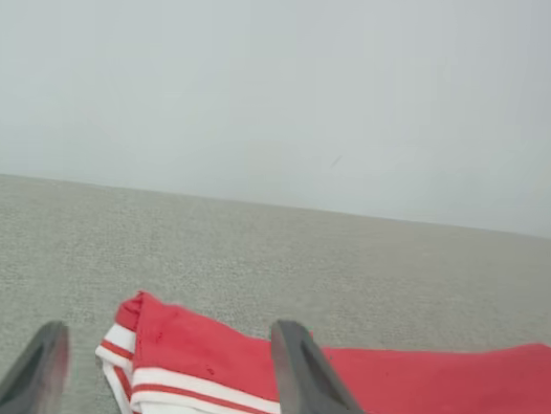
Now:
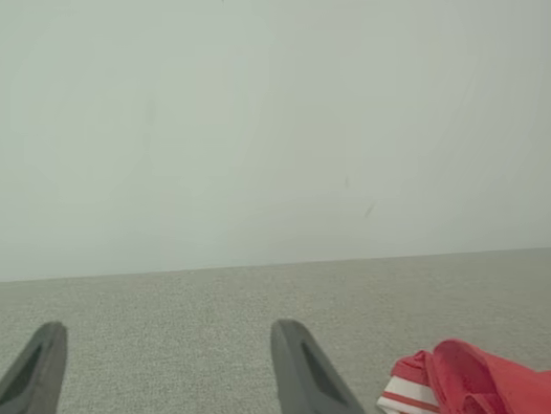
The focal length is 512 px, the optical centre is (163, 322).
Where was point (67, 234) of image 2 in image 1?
[6, 124]
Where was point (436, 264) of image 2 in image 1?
[398, 229]
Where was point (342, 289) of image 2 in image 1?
[300, 238]
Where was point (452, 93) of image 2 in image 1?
[446, 51]
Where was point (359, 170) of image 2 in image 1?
[336, 115]
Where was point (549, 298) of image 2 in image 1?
[504, 284]
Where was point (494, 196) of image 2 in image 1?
[461, 171]
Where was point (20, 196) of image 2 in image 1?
out of view
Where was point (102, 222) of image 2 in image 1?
[48, 118]
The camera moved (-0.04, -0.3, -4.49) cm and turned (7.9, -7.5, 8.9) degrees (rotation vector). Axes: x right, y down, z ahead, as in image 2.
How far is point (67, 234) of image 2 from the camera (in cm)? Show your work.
Same point in image 1: (6, 124)
Lens distortion: small
With the camera's turn undone = (6, 124) rotated by (-7.9, 7.5, -8.9) degrees = (60, 226)
Parallax in y = 226 − 234 = -8 px, too small to triangulate
Estimated depth ≈ 65.2 cm
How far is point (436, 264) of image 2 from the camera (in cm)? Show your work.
Same point in image 1: (398, 229)
Lens distortion: small
With the camera's turn undone = (398, 229) rotated by (-7.9, 7.5, -8.9) degrees = (465, 254)
Parallax in x = 465 − 436 = 29 px
Pixels from centre = 465 − 163 = 302 px
Depth = (focal length × move right − pixels from centre × move ahead) / parallax = (512 × (-0.04) − 302 × (-4.49)) / 29 = (-20.48 − (-1355.98)) / 29 = 1335.5 / 29 = 46.1 cm
